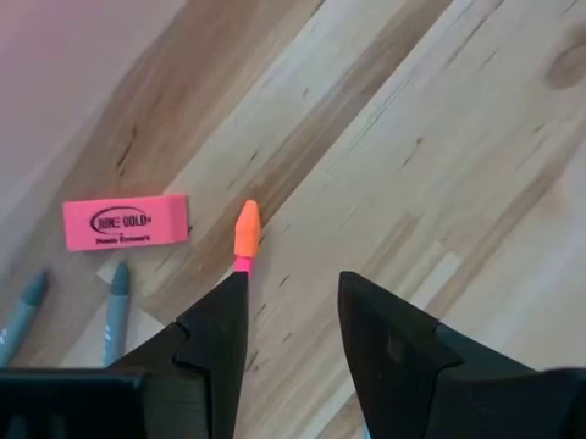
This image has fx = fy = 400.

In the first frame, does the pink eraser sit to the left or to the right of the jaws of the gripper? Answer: left
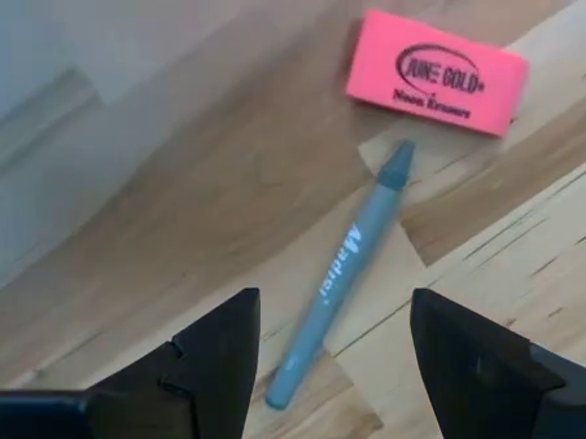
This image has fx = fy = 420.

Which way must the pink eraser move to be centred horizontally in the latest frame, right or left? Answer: left
